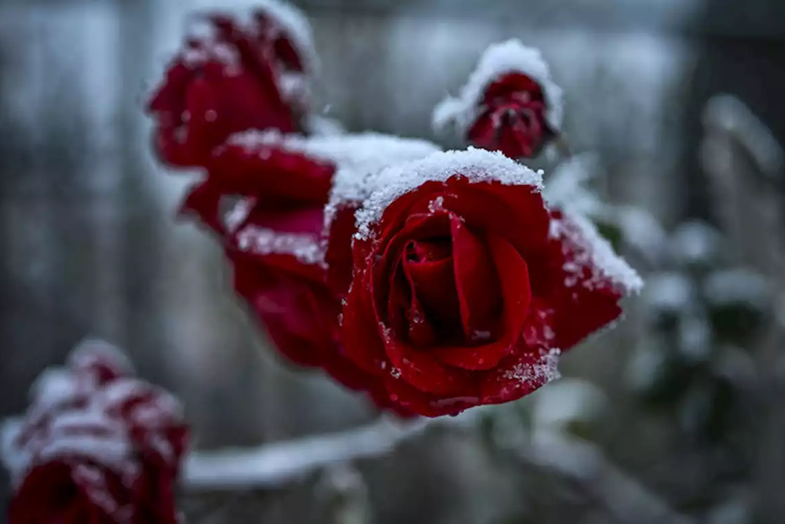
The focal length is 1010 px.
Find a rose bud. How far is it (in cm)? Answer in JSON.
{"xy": [221, 88], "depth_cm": 30.4}
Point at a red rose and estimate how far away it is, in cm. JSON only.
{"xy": [467, 283], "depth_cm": 21.4}
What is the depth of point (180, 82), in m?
0.312
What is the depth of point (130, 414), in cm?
35.0
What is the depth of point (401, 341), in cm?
21.5
